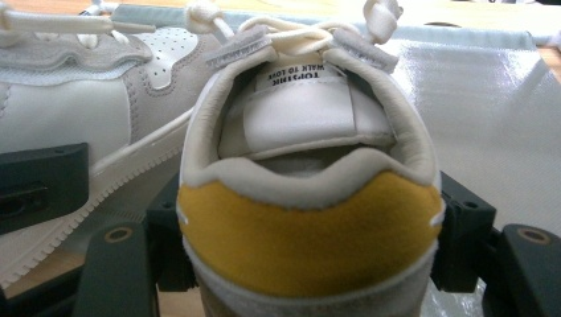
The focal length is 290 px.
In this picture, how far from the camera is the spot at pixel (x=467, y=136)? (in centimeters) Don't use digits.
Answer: Nineteen centimetres.
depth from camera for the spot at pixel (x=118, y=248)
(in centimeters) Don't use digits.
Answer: Six centimetres.
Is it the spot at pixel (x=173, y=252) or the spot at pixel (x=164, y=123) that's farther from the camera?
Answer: The spot at pixel (x=164, y=123).
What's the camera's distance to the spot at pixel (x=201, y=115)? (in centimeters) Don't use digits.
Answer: Seven centimetres.
